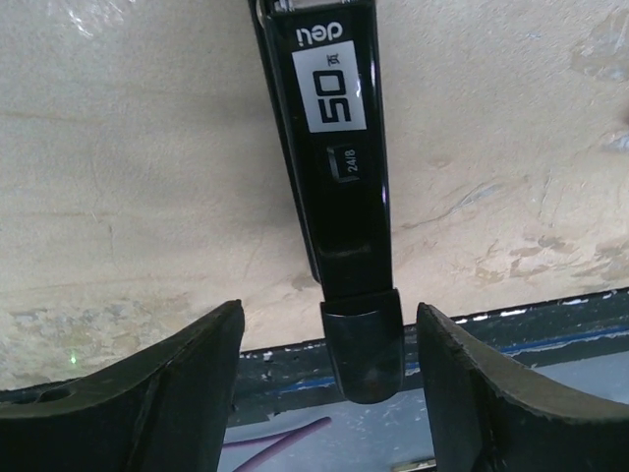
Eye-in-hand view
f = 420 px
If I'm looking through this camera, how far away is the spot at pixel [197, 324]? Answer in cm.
It's 11.7 cm away.
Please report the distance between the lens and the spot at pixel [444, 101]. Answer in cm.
Roughly 14.3 cm from the viewpoint.
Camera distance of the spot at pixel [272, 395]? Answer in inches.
13.0 in.
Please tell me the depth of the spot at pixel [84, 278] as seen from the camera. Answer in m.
Looks like 0.199 m.
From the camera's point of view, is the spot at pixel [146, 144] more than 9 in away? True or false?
false
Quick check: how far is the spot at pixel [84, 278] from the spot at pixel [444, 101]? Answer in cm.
Around 17.2 cm, point to point.
